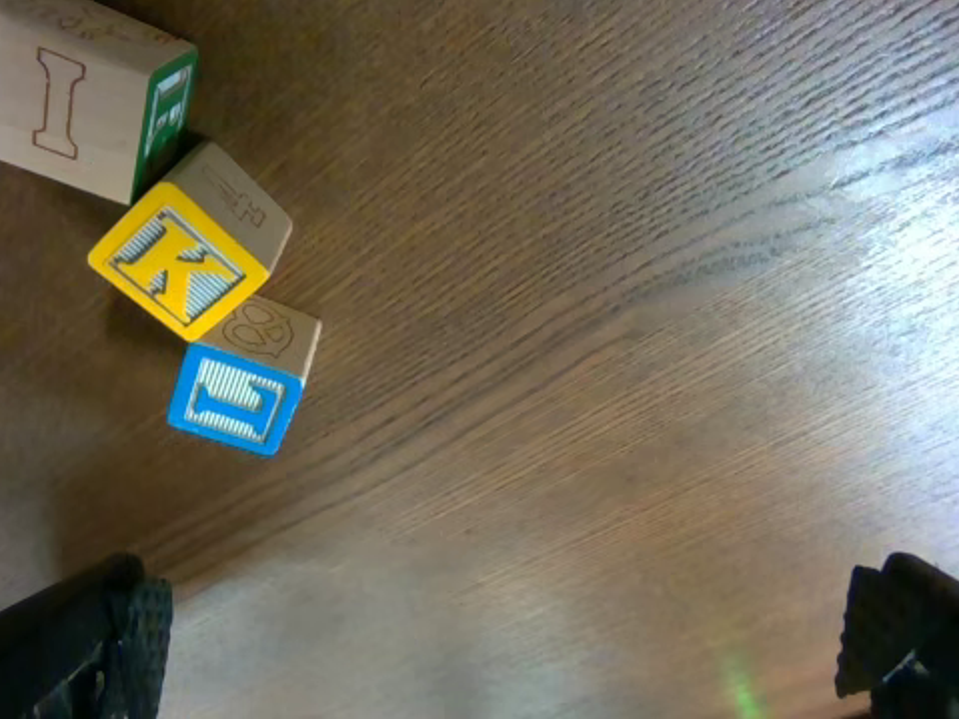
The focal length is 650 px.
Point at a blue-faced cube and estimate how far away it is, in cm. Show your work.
Location: (245, 371)
Edge pixels: (221, 441), (267, 302)
Size in pixels = sqrt((267 - 221)**2 + (441 - 302)**2) = 146 px
True size ~ 4.0 cm
Depth = focal length * true size / size in pixels = 650 * 4.0 / 146 = 17.8 cm
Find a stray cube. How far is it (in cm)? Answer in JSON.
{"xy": [85, 75], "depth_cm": 12.2}
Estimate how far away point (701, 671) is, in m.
0.321
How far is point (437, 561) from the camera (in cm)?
26.0
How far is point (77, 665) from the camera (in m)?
0.072
